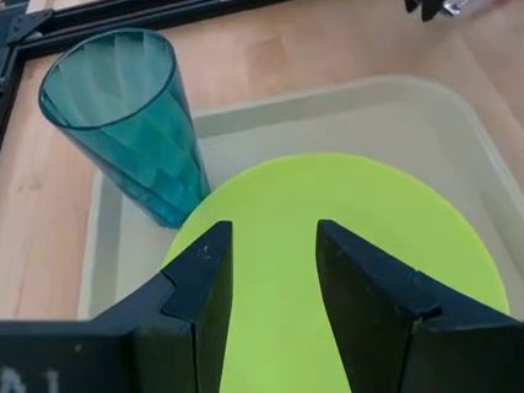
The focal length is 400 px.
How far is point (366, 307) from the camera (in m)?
0.07
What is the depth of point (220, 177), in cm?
37.9
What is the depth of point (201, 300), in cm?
6.6
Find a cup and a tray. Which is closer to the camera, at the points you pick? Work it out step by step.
Cup: at (112, 100), depth ≈ 29.3 cm
Tray: at (399, 120), depth ≈ 37.6 cm
Depths: 29.3 < 37.6
Answer: cup
